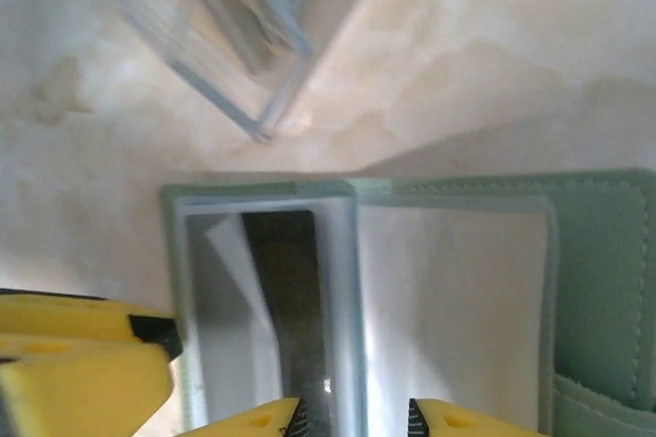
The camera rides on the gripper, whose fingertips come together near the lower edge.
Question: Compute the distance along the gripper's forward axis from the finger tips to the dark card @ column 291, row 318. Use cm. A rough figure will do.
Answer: 4 cm

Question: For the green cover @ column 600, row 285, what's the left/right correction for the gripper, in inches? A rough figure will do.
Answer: 2 in to the right

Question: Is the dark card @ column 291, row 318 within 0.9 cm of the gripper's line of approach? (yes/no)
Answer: no

